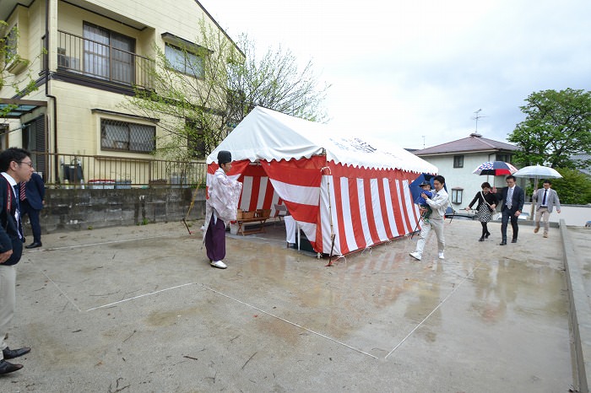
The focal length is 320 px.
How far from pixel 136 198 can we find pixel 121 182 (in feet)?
2.62

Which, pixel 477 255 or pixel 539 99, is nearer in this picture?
pixel 477 255

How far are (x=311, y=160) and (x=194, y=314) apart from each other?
3.39 m

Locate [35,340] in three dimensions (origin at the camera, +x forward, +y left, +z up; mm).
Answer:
(2734, 2253, -1249)

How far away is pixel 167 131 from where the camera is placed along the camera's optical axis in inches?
444

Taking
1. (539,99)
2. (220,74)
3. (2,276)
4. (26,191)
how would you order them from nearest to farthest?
(2,276) < (26,191) < (220,74) < (539,99)

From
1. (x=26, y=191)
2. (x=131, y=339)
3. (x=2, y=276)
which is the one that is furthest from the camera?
(x=26, y=191)

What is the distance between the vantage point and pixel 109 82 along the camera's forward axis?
10.3 m

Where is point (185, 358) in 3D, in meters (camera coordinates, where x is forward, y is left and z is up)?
(2.55, 0.89, -1.31)

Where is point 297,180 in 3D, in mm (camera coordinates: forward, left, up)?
(6051, -41, 300)

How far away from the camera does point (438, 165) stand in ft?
92.8

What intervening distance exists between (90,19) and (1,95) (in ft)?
16.8

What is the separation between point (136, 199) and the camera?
28.5 feet

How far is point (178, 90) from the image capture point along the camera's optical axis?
33.8ft

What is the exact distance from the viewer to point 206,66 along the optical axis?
33.7ft

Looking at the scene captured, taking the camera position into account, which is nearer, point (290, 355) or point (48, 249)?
point (290, 355)

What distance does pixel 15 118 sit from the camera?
11141 millimetres

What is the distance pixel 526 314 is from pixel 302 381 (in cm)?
301

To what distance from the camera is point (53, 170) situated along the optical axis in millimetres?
8336

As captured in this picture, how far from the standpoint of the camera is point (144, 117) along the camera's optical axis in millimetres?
10516

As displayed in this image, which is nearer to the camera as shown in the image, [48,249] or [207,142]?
[48,249]

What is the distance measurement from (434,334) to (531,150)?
27.3 meters

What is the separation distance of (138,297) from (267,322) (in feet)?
5.48
